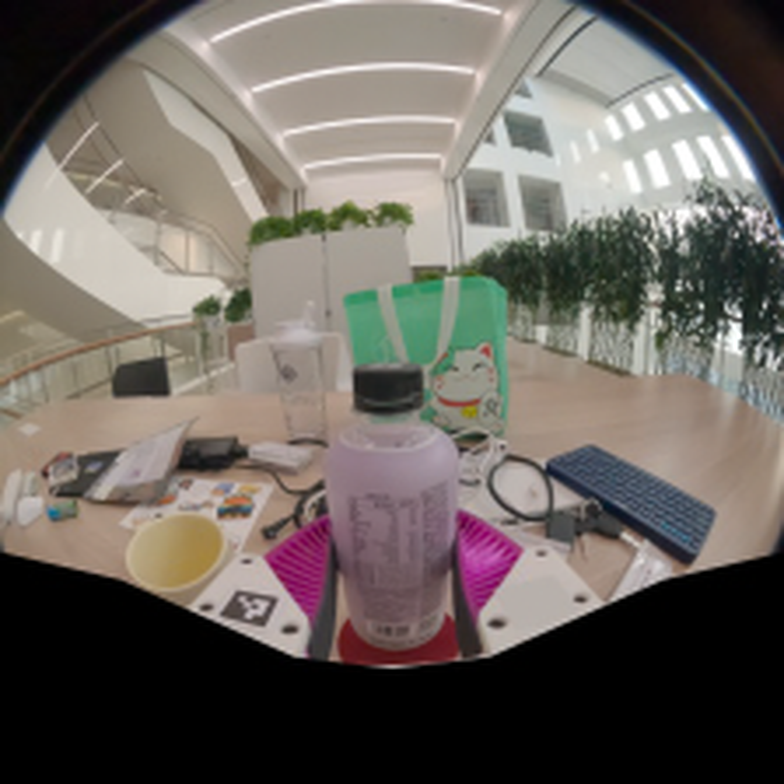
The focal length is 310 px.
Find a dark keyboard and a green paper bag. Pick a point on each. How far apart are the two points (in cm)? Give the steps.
Dark keyboard: at (631, 498), depth: about 25.8 cm
Green paper bag: at (435, 351), depth: about 44.3 cm
Gap across the image: about 28.7 cm
Depth gap = 44.3 - 25.8 = 18.5 cm
Straight-line distance = sqrt(gap across the image^2 + depth gap^2) = sqrt(28.7^2 + 18.5^2) = 34.1 cm
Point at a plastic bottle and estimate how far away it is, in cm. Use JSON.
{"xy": [393, 519], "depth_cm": 9.5}
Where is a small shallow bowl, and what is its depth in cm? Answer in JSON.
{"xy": [176, 547], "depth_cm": 17.7}
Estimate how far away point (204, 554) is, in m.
0.184
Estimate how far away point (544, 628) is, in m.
0.053
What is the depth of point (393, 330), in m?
0.451
